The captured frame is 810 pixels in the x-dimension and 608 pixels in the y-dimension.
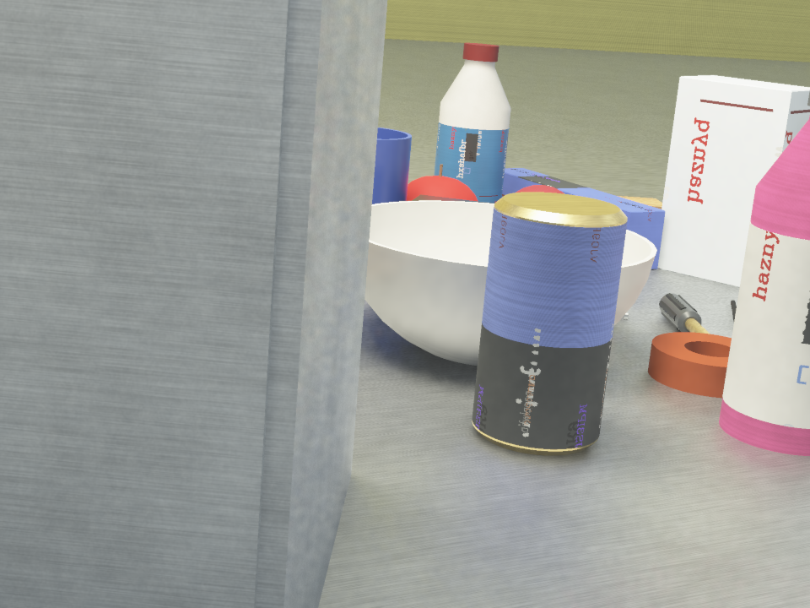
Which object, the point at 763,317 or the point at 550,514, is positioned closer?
the point at 550,514

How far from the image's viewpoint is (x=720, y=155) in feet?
3.304

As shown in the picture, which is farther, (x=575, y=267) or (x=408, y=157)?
(x=408, y=157)

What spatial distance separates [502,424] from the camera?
62.1cm

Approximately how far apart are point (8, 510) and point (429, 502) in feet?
0.835

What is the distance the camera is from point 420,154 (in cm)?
159.5

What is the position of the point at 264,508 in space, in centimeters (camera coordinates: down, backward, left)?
(5.4, -33.2, 3.7)

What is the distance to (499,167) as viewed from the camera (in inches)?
42.39

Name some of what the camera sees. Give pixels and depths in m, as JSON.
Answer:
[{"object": "can", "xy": [548, 322], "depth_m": 0.600}]

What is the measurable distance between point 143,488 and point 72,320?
4.8cm

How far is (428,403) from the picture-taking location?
68.3 centimetres

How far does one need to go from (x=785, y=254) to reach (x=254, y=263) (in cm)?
39.6

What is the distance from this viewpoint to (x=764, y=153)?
98.4cm

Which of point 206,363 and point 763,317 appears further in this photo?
point 763,317

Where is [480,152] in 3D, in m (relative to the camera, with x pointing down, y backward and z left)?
(-0.128, -1.061, -0.064)

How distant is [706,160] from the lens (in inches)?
39.96

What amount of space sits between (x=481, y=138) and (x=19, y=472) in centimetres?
77.0

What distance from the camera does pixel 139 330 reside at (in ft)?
1.042
